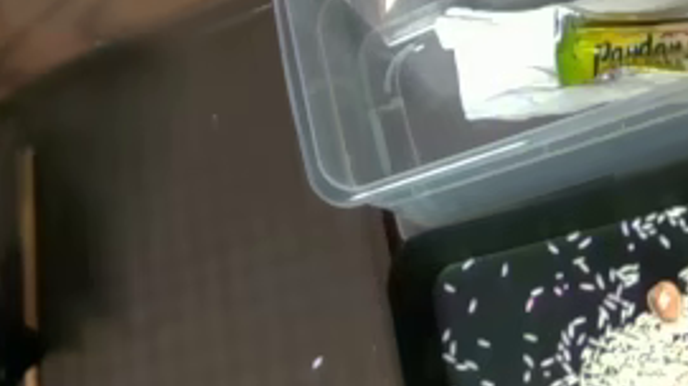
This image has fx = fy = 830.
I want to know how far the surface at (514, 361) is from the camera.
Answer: approximately 40.4 centimetres
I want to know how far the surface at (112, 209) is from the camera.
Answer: approximately 52.9 centimetres
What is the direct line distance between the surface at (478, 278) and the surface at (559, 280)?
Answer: approximately 4.0 centimetres
